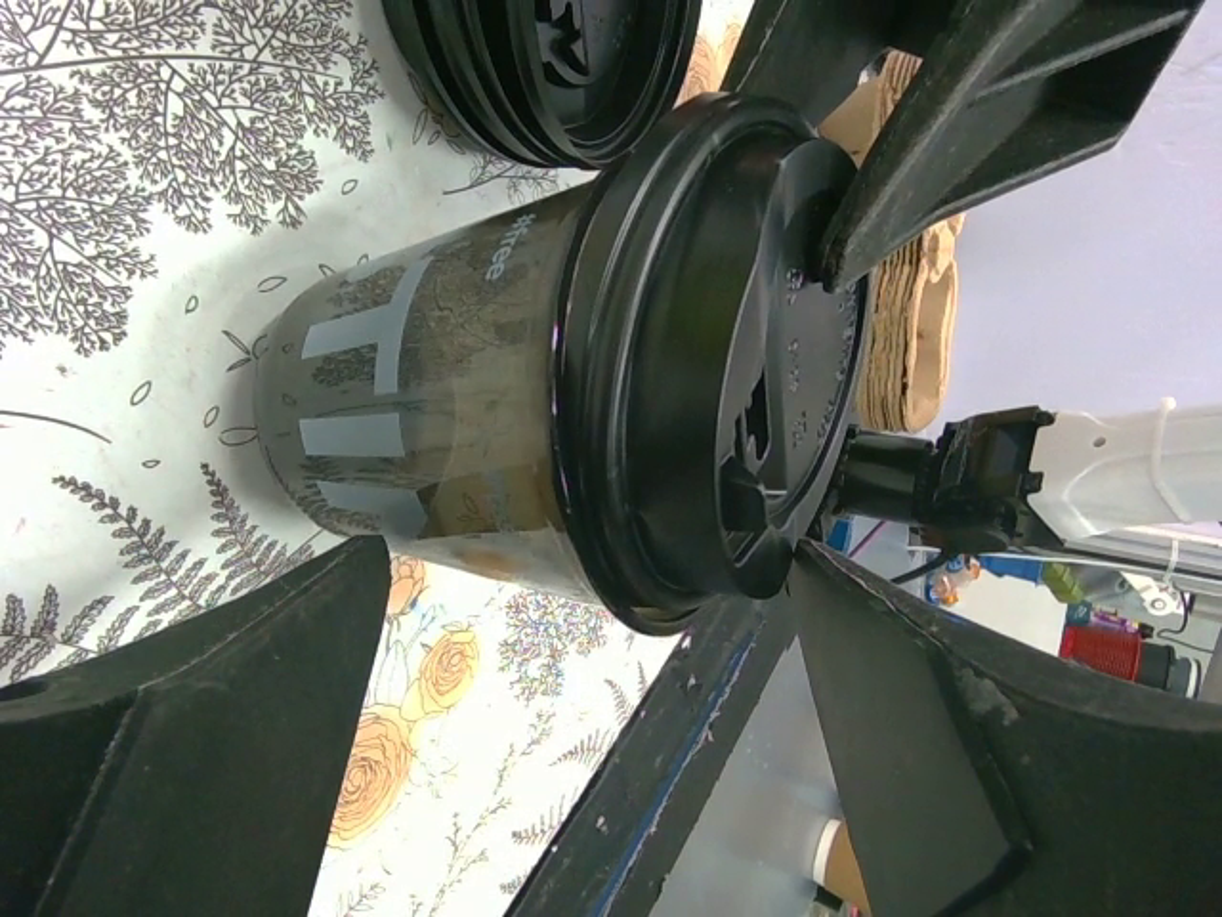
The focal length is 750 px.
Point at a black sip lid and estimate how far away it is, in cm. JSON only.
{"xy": [707, 371], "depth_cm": 10.2}
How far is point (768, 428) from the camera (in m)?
0.124
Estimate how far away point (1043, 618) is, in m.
2.593
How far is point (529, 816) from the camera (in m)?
0.292
